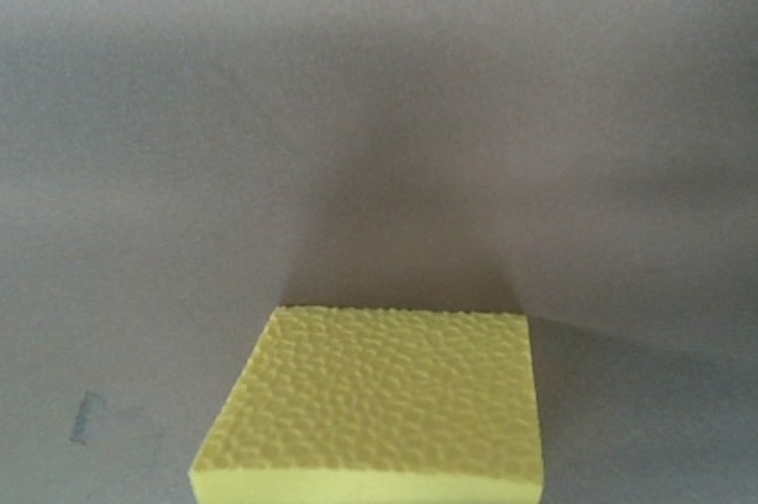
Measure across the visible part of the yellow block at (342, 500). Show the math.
Actual size: about 5.8 cm
Edge pixels: (197, 500), (539, 500)
Size in the image = 539 - 197 = 342 px
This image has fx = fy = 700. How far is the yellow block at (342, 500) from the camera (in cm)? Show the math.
Depth = focal length * actual size / size in the image = 700 * 5.8 / 342 = 11.9 cm
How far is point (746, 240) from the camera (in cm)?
15.2
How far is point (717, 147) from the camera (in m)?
0.14
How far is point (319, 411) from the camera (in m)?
0.13
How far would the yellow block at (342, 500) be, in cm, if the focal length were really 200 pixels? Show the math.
Depth = focal length * actual size / size in the image = 200 * 5.8 / 342 = 3.4 cm
